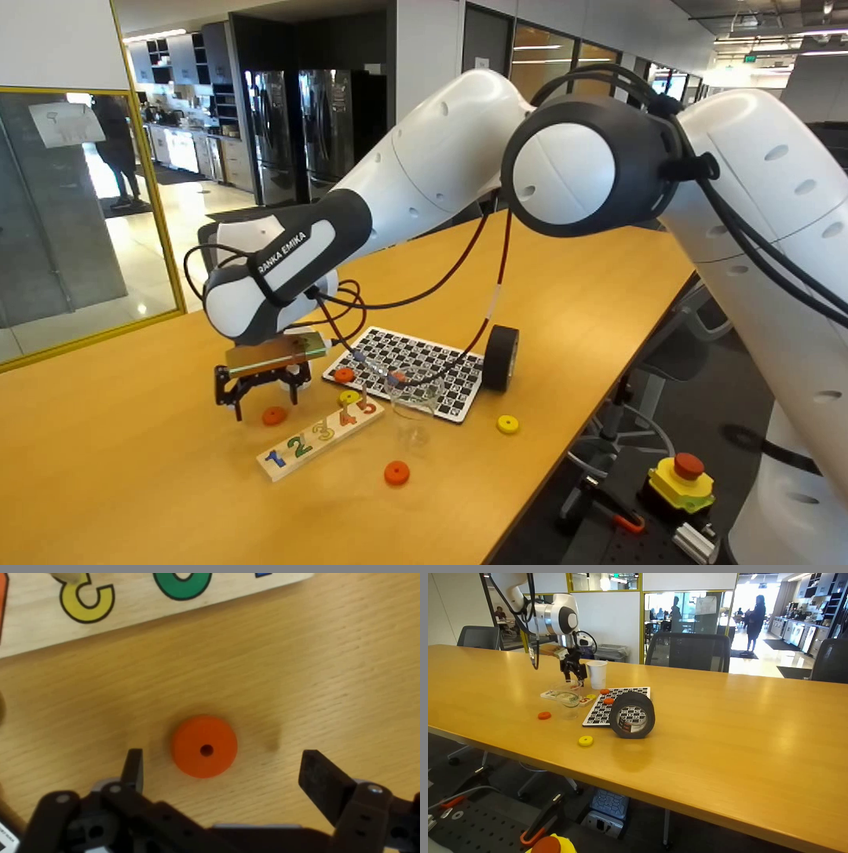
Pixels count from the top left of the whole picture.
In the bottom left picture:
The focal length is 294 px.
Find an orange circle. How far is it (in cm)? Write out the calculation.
Pixel: (190, 743)
Endpoints: (170, 746), (237, 746)
Size in the image = 237 − 170 = 67 px
Actual size ≈ 3.7 cm
Distance from the camera = focal length × actual size / size in the image = 294 × 3.7 / 67 = 16.2 cm
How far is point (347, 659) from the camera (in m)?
0.161
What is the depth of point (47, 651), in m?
0.152
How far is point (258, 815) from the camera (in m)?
0.192
